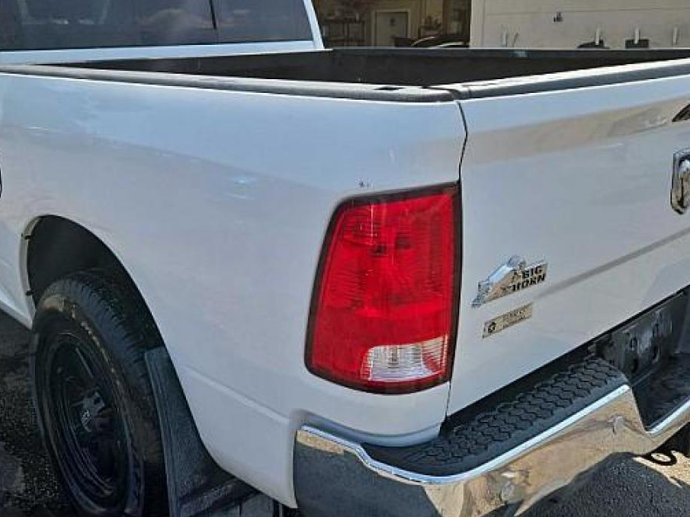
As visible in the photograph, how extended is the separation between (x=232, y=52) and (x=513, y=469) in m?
2.88

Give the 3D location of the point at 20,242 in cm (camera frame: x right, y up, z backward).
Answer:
(-116, 6, -266)

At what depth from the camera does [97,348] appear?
2.29 m

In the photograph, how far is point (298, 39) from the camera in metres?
4.41

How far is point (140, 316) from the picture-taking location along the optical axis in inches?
89.0

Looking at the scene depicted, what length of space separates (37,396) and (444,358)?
174 cm

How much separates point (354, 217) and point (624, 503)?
199cm

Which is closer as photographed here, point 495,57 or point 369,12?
point 495,57

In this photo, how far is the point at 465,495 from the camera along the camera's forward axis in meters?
1.67

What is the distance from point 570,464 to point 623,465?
1458 mm

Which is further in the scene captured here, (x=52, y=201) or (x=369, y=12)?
(x=369, y=12)

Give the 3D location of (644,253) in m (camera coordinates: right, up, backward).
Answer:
(0.86, 0.02, -2.29)

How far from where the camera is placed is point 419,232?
5.19ft

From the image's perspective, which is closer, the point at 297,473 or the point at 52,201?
the point at 297,473

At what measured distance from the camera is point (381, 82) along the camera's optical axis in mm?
4046

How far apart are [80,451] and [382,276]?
166cm

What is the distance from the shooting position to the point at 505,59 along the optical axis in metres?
3.57

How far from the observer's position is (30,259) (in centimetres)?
278

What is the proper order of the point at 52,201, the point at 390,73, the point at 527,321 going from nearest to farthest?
the point at 527,321 → the point at 52,201 → the point at 390,73

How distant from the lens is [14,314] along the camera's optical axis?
3052 mm

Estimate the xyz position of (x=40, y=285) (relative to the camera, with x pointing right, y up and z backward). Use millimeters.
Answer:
(-1146, -101, -2816)

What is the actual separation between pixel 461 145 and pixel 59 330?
5.23 ft

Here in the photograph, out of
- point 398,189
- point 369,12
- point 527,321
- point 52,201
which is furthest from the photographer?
point 369,12
